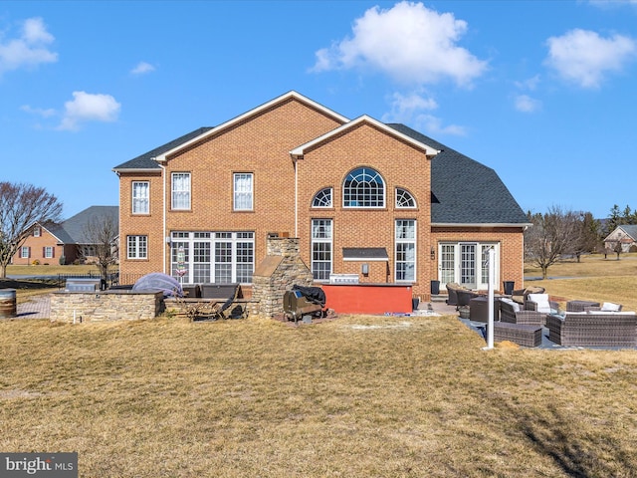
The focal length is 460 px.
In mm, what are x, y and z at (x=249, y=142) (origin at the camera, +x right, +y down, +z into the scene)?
(-3771, -5236, 25344)

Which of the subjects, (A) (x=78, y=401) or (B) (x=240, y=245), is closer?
(A) (x=78, y=401)

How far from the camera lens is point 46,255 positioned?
209ft

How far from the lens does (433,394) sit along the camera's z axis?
8.90m

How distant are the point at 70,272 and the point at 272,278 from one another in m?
42.0

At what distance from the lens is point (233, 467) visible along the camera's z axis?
596 cm

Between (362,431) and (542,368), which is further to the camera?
(542,368)

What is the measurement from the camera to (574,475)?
225 inches

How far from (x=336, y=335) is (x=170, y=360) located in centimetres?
525

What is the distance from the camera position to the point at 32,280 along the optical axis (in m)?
40.3

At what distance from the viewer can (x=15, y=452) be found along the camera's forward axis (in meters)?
6.45

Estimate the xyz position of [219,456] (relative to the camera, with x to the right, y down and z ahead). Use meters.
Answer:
(-1.34, 2.94, 6.29)

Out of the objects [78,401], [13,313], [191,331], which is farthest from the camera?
[13,313]

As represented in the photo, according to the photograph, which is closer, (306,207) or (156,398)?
(156,398)

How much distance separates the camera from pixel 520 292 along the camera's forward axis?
924 inches

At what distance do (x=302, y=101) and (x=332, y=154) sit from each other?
4.70 m

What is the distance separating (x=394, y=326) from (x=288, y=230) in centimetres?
1054

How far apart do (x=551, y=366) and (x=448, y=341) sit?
11.1ft

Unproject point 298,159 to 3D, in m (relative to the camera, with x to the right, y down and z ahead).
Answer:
(-1.01, -3.93, 23.06)

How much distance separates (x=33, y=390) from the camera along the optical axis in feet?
31.3

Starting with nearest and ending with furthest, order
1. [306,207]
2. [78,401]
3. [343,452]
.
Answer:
1. [343,452]
2. [78,401]
3. [306,207]

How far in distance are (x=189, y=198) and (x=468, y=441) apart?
21.3 metres

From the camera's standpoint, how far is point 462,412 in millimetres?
7891
